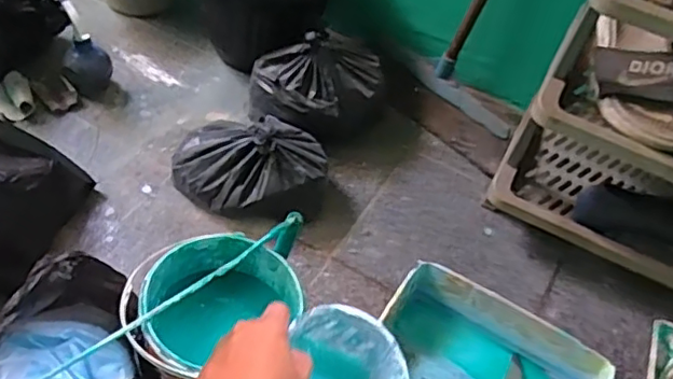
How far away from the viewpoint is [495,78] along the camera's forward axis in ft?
4.12

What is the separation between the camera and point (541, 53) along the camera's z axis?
3.975 ft

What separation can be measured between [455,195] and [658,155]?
1.058 feet

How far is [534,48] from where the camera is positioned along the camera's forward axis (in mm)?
1214

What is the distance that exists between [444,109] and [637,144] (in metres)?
0.42

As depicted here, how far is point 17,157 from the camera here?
0.84m

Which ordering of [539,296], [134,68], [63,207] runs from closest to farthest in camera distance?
[63,207] → [539,296] → [134,68]

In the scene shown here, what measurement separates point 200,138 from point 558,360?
62.2cm

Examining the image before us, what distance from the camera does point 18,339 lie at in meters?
0.71

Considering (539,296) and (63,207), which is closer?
(63,207)

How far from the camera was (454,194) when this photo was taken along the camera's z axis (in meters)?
1.12

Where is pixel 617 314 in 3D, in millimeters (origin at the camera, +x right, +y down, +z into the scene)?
(413, 188, 1006)

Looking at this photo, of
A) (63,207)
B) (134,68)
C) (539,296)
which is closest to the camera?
(63,207)

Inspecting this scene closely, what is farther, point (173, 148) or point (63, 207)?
point (173, 148)

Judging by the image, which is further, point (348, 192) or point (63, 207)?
point (348, 192)

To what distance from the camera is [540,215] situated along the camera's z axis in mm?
1021

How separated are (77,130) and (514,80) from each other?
2.620ft

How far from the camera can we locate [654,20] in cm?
78.1

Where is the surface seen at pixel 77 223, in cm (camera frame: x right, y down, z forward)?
(-39.8, 5.2, 94.1)

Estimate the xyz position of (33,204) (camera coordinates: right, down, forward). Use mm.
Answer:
(-415, 19, 836)

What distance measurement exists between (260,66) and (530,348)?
61.1cm

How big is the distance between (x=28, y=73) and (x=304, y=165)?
21.25 inches

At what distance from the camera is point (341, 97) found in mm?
1073
